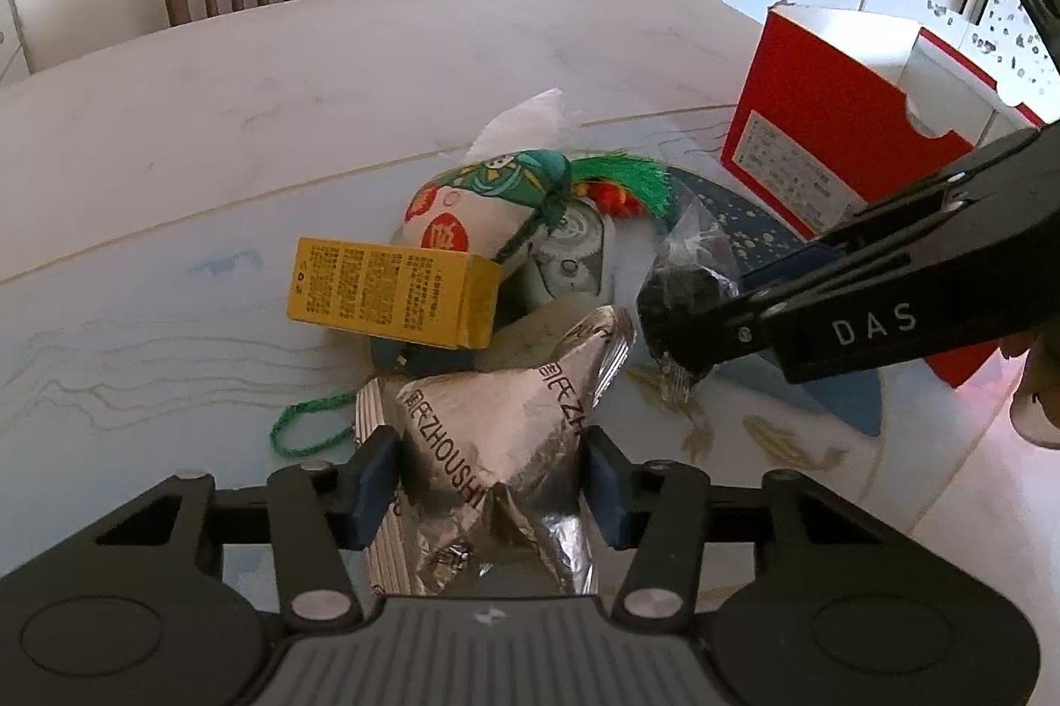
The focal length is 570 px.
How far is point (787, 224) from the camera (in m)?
0.30
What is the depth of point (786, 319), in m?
0.12
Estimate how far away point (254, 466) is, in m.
0.18
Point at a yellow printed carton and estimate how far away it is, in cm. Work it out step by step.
Position in the image: (393, 293)
Opposite edges: (386, 338), (401, 246)
Span in the image = √((401 − 386)² + (338 − 246)²) = 93 px
Real span ≈ 3.1 cm
Distance from the camera = focal length × real span ÷ span in the image = 570 × 3.1 ÷ 93 = 19.0 cm
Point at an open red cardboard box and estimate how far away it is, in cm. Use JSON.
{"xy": [844, 144], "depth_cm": 24.8}
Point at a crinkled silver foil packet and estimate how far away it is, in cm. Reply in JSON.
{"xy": [495, 457], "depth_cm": 12.8}
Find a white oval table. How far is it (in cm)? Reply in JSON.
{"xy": [253, 103], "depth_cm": 34.0}
